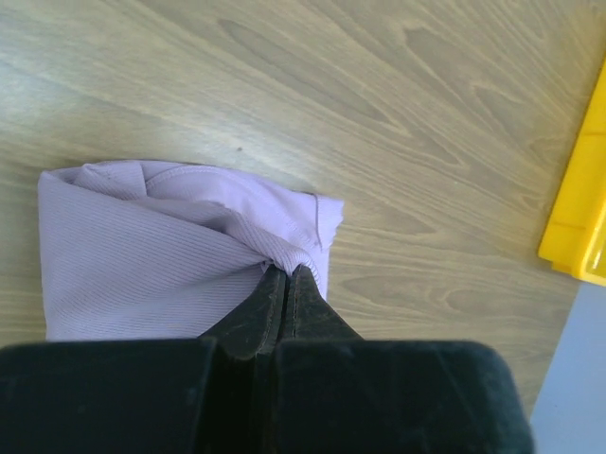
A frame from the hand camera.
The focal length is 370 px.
I want to know how far pixel (297,207) is from the camera. I need it in millimetres. No need to be exact.
Answer:
Around 272mm.
How far into the scene is pixel (434,215), counting from the camera in millimetres? No need to be exact.
Answer:
I'd say 369mm.
Say how much deeper pixel (466,100) sits than pixel (29,26). I need it in millimetres. No need to be exact.
Answer:
Pixel (466,100) is 180mm farther back.
What's the camera's distance to pixel (514,305) in millimetres? No need to be exact.
Answer:
The camera is 510mm from pixel (514,305).
Between pixel (466,236) and pixel (483,334), what's closest to the camera?
Answer:
Closer: pixel (466,236)
how far away is pixel (483,334) from pixel (434,215)
I need it in millimetres. No need to be exact.
Answer:
About 214mm apart.
how far apart pixel (466,236) and pixel (466,100)
I need it in millimetres. No need to be exact.
Answer:
Close to 145mm.
